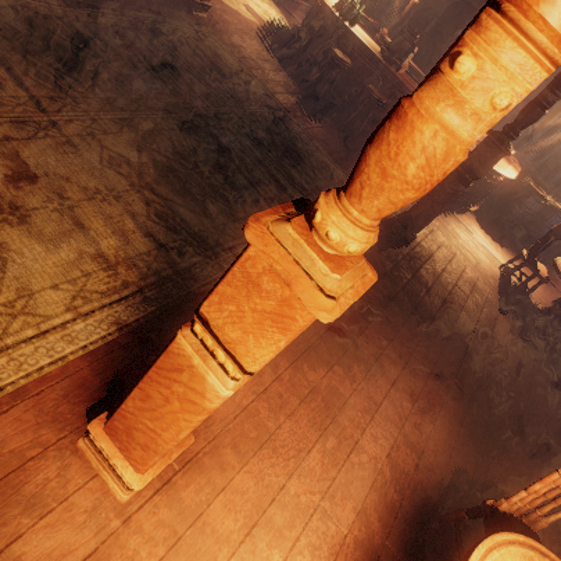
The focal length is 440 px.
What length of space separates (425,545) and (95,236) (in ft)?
9.95

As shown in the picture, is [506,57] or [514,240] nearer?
[506,57]

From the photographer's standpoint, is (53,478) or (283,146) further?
(283,146)

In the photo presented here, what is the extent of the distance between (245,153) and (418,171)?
3913 millimetres

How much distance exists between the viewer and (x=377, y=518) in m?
2.94

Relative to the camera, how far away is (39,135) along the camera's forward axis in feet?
10.7

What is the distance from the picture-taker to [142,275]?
3022 mm

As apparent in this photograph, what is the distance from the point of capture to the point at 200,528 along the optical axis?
2.33 m

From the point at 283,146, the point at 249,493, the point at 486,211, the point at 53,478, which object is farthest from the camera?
the point at 486,211

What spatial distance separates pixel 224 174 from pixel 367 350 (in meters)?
2.13

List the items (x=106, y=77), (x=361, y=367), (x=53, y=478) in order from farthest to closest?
(x=106, y=77) > (x=361, y=367) > (x=53, y=478)

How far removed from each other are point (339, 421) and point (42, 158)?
9.16ft

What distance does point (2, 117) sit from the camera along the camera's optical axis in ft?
10.4

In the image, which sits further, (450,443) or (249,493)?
(450,443)

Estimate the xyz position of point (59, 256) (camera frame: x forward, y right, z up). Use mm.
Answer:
(2771, -1325, 154)

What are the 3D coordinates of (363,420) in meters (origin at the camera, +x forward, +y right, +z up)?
(3.41, 0.64, -1.06)

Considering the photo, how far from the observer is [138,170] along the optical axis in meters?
3.61

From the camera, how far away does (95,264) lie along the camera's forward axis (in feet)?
9.43

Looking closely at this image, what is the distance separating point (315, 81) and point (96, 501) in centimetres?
732

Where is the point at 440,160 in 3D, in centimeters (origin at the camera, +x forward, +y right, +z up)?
(100, 38, 28)

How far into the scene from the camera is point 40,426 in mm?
2215

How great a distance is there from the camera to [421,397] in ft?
13.0

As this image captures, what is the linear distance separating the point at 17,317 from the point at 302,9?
10202 millimetres
